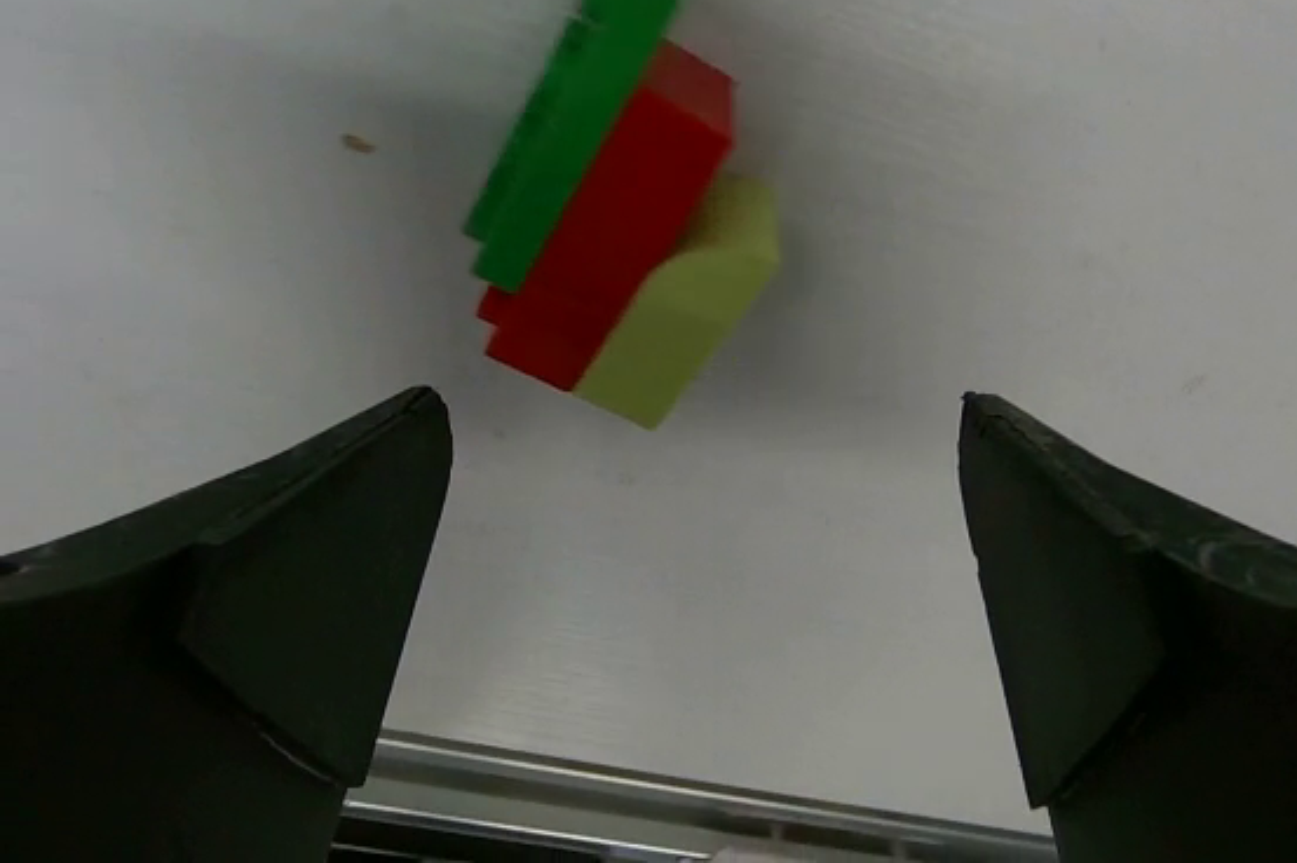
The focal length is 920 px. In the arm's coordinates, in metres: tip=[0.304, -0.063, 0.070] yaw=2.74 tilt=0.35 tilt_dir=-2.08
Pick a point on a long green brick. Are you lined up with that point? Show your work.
Long green brick: at (700, 289)
Going straight down, the gripper lands at: (699, 316)
Offset right in the image ≈ 0.001 m
Offset up in the image ≈ 0.006 m
Image right, in the arm's axes = (cos(yaw), sin(yaw)) = (cos(2.74), sin(2.74)) = (-0.920, 0.391)
Image up, in the arm's axes = (-sin(yaw), cos(yaw)) = (-0.391, -0.920)
Move = offset right · image right + offset up · image up = 0.001 · (-0.920, 0.391) + 0.006 · (-0.391, -0.920) = (-0.003, -0.005) m
New position = tip + move = (0.304, -0.063) + (-0.003, -0.005) = (0.301, -0.068) m
Distance to move = √((-0.003)² + (-0.005)²) = 0.006 m
Lined up (within 0.02 m)? 0.006 < 0.02, so yes
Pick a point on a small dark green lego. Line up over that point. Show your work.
Small dark green lego: at (601, 55)
Going straight down, the gripper lands at: (699, 316)
Offset right in the image ≈ -0.015 m
Offset up in the image ≈ 0.050 m
Image right, in the arm's axes = (cos(yaw), sin(yaw)) = (cos(2.74), sin(2.74)) = (-0.920, 0.391)
Image up, in the arm's axes = (-sin(yaw), cos(yaw)) = (-0.391, -0.920)
Move = offset right · image right + offset up · image up = -0.015 · (-0.920, 0.391) + 0.050 · (-0.391, -0.920) = (-0.006, -0.052) m
New position = tip + move = (0.304, -0.063) + (-0.006, -0.052) = (0.298, -0.115) m
Distance to move = √((-0.006)² + (-0.052)²) = 0.052 m
Lined up before moving (within 0.02 m)? 0.052 ≥ 0.02, so no
